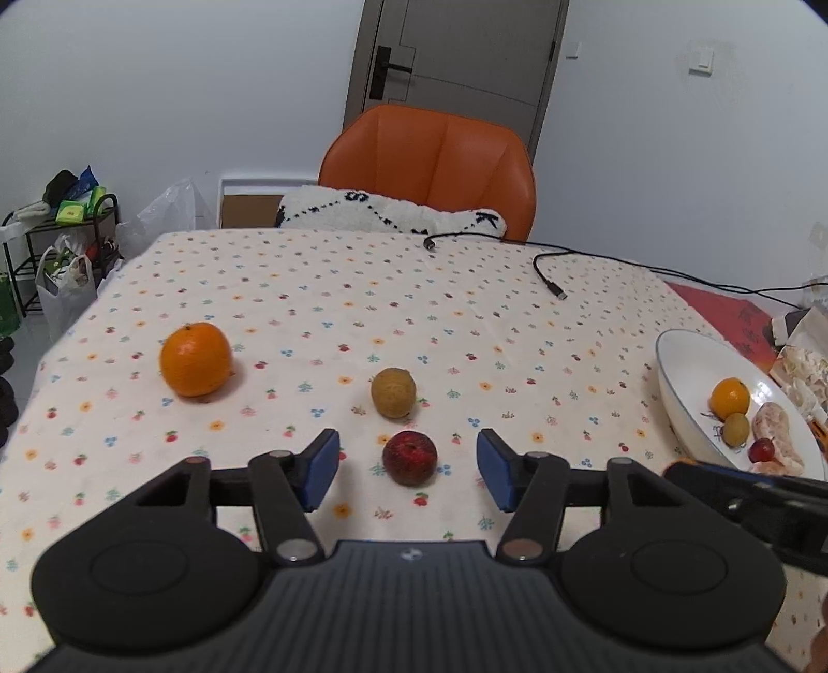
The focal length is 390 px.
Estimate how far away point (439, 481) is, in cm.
18.0
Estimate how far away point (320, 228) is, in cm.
70.9
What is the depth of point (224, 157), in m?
1.299
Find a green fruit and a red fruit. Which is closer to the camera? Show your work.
Green fruit: pixel (392, 386), depth ≈ 20.1 cm
Red fruit: pixel (409, 454), depth ≈ 16.8 cm
Comparison: 16.8 < 20.1
Closer: red fruit
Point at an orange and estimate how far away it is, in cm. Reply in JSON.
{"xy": [194, 358], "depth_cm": 17.8}
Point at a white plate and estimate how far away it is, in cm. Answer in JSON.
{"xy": [694, 361], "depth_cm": 28.8}
